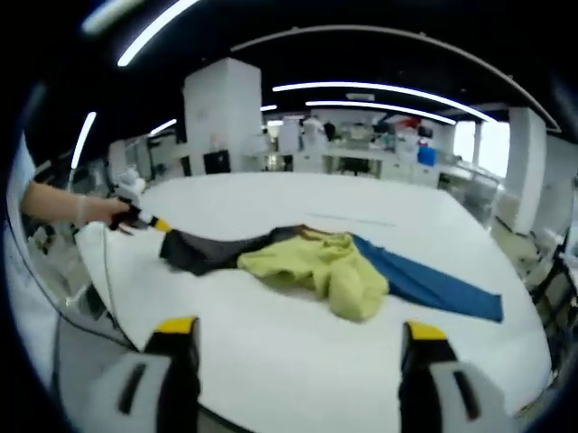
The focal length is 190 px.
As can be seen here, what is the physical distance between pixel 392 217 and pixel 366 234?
0.562 ft

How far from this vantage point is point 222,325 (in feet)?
0.87

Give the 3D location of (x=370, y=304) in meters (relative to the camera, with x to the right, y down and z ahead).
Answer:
(0.121, 0.117, 0.280)

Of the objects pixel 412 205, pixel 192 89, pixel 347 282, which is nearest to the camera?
pixel 347 282

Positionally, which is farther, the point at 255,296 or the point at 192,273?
the point at 192,273

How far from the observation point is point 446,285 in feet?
0.97

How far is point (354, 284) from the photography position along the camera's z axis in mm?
292

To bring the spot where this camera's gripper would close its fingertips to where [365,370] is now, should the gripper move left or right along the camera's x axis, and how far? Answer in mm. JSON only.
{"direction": "right", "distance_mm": 79}

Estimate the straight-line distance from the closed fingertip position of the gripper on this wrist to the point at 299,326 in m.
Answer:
0.17

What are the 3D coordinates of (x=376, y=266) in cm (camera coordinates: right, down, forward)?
(16.6, 7.0, 37.1)

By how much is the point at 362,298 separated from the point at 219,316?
0.790 ft

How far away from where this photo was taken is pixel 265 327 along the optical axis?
0.874 feet

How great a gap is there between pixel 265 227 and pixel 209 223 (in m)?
0.21

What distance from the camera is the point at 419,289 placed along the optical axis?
0.30 m

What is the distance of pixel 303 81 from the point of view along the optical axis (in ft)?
12.10

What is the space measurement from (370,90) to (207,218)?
6416mm

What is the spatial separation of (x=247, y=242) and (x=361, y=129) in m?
6.19

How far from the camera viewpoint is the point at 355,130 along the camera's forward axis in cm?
520.4

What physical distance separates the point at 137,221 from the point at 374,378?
54.6cm

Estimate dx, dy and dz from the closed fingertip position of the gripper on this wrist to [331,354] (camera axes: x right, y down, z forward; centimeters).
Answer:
(3.7, 11.3, 9.3)

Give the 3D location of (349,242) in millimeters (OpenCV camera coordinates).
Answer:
(109, 18, 381)

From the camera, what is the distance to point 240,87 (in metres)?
2.24

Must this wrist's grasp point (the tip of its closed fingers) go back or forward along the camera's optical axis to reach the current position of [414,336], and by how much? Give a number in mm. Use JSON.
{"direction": "back", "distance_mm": 55}

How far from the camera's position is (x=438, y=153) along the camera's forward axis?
277.5 centimetres

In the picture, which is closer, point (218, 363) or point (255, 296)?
point (218, 363)

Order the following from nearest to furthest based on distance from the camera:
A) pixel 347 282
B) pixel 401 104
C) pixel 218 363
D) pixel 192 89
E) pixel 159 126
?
pixel 218 363, pixel 347 282, pixel 192 89, pixel 159 126, pixel 401 104
